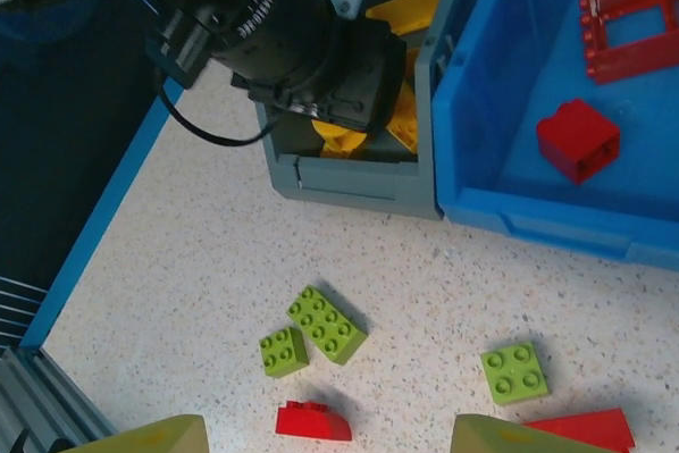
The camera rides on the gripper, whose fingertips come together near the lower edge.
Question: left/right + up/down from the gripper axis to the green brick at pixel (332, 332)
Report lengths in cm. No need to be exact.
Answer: Right by 1 centimeter, down by 12 centimeters.

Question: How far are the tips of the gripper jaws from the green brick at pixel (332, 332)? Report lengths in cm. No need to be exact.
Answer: 25 centimeters.

